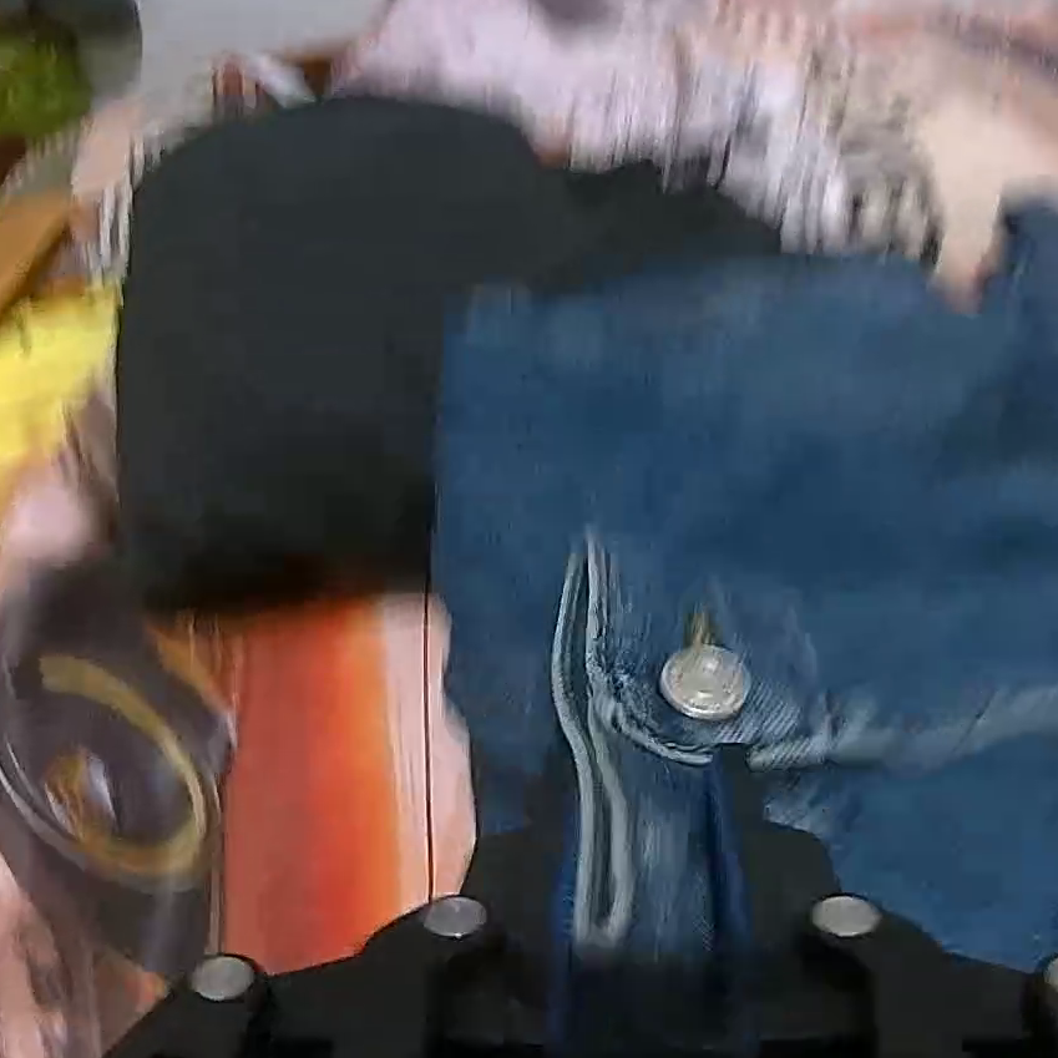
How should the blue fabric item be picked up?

Pinch a fold and lift gently

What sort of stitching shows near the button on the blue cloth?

Pale, raised seam lines

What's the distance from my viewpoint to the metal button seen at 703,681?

5.5 in.

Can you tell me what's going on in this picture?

A black gripper is up close to a piece of blue denim, with a dark item and a blurry jumble of colourful things around it.

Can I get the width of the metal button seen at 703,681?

0.7 in.

